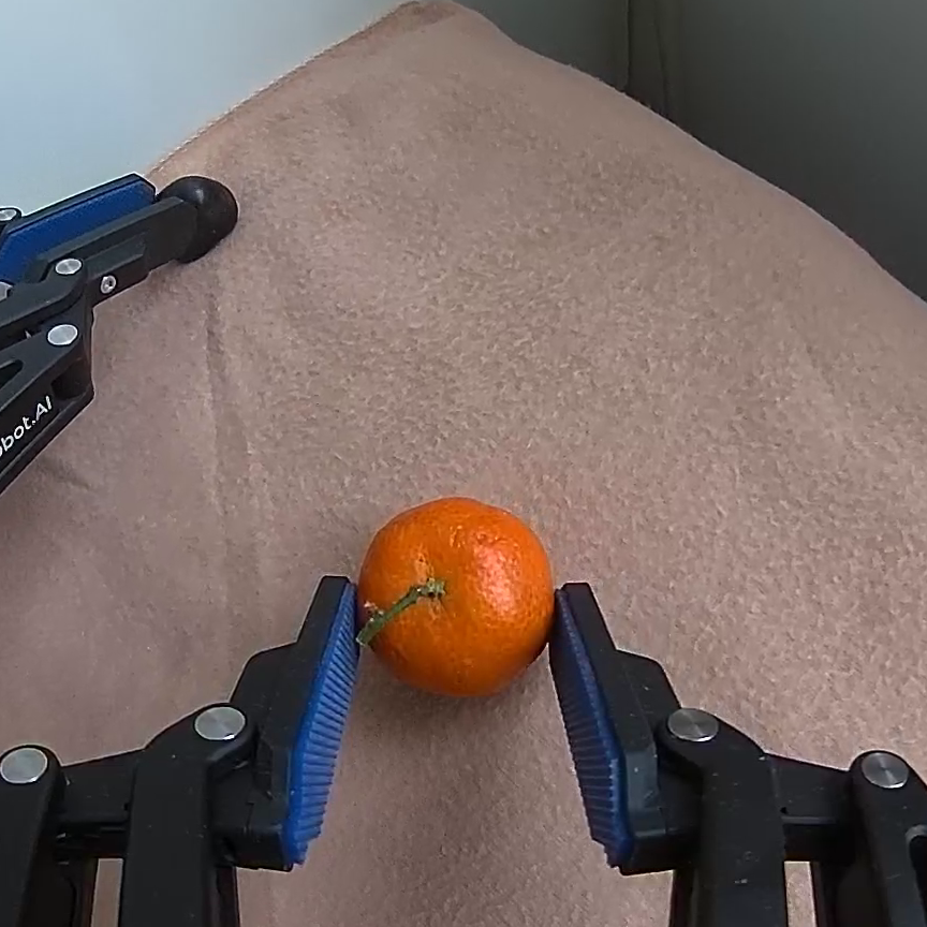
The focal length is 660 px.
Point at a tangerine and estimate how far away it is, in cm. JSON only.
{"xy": [457, 604], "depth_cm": 10.0}
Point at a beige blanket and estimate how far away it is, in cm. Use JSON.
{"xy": [487, 279], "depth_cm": 16.8}
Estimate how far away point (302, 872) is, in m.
0.119
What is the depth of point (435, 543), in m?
0.105
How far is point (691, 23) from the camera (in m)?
0.282
